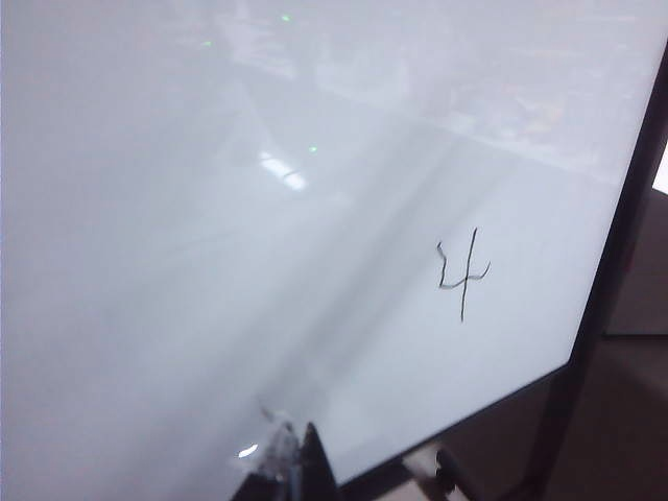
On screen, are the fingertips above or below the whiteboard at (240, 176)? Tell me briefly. In the 2D image, the fingertips are below the whiteboard at (240, 176).
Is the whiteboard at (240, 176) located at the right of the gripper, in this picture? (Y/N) N
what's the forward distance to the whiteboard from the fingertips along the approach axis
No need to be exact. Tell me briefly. Approximately 24 cm.
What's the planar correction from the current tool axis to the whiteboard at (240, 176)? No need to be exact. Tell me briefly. Shift 6 cm left and 3 cm down.
